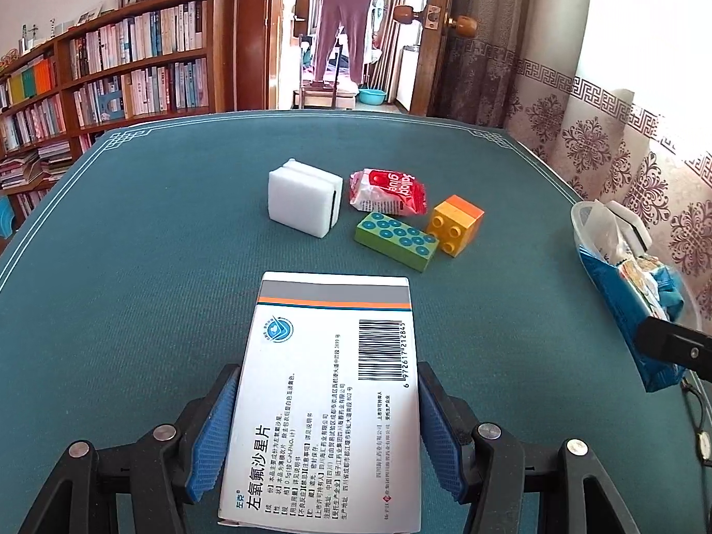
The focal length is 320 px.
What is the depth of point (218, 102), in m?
1.019
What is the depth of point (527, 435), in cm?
14.4
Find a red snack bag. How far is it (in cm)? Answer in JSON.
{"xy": [394, 193], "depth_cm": 25.4}
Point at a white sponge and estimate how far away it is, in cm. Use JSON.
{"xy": [302, 195], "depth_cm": 22.8}
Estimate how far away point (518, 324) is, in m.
0.201
